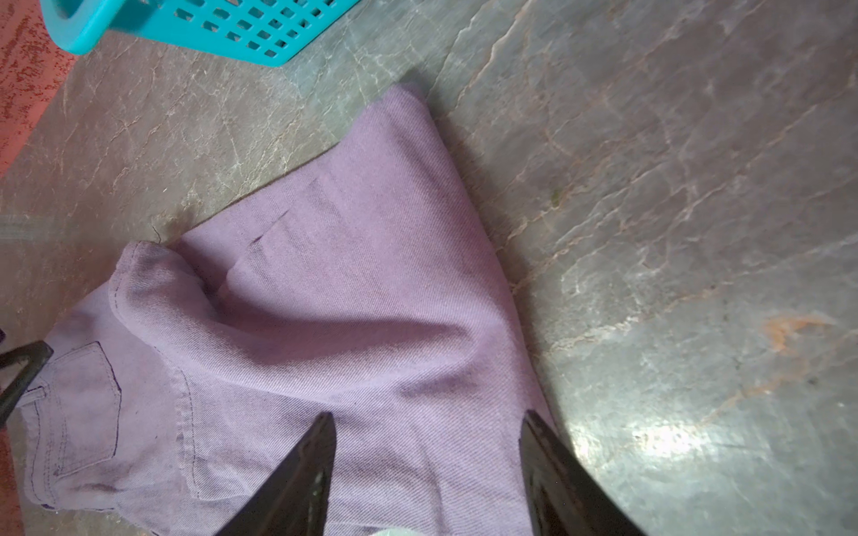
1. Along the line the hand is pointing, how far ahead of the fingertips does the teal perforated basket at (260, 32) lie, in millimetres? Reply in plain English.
The forward distance from the fingertips along the gripper's pointing direction to the teal perforated basket at (260, 32) is 159 millimetres.
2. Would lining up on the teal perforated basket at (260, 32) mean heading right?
no
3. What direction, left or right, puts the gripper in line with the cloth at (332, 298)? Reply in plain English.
Horizontally, the cloth at (332, 298) is offset from the gripper to the left.
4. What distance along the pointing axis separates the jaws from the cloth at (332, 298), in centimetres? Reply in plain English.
To be level with the cloth at (332, 298), the gripper must still advance 9.7 centimetres.
